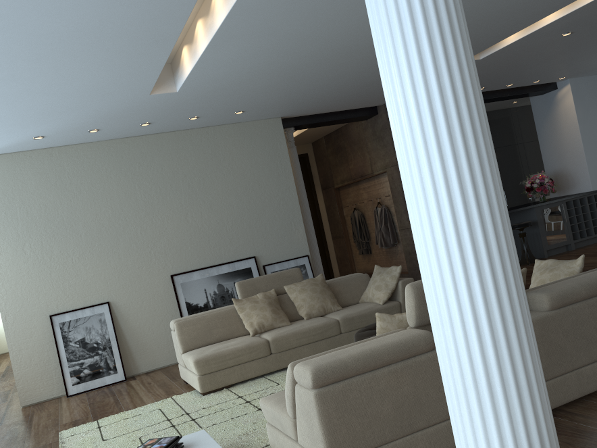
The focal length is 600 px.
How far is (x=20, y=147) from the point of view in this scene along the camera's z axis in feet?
23.2

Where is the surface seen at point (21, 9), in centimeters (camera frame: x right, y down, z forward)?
(-165, -127, 359)

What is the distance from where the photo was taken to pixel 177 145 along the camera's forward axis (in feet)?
26.2

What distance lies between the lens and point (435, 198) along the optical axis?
101 cm

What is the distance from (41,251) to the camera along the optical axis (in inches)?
286

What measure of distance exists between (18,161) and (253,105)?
2915 millimetres

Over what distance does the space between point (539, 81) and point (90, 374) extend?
336 inches

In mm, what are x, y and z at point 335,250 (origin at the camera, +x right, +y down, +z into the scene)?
(734, 525, 11919)

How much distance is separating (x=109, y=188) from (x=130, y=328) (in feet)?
5.87

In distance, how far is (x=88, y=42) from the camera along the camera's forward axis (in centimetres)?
431

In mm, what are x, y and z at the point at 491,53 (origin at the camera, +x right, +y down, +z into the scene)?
(2389, -2108, 7414)

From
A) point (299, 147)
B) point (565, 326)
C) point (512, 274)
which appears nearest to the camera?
point (512, 274)

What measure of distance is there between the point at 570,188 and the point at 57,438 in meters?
9.66

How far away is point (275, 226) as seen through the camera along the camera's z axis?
27.6 ft

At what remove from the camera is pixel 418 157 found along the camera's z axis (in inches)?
40.5

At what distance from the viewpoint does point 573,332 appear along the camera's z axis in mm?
3553

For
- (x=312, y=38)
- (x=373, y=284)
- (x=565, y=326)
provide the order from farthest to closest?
1. (x=373, y=284)
2. (x=312, y=38)
3. (x=565, y=326)

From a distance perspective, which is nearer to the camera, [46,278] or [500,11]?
[500,11]

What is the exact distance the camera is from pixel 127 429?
507cm

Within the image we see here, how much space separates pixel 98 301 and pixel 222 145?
262 centimetres

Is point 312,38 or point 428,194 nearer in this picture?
point 428,194

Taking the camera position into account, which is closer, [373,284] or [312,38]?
[312,38]

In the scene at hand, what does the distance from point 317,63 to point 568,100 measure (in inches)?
262
